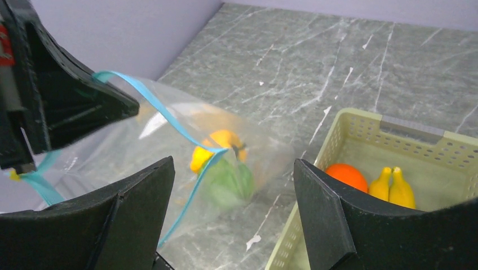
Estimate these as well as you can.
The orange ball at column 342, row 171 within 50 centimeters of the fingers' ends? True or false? True
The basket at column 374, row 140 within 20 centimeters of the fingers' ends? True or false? False
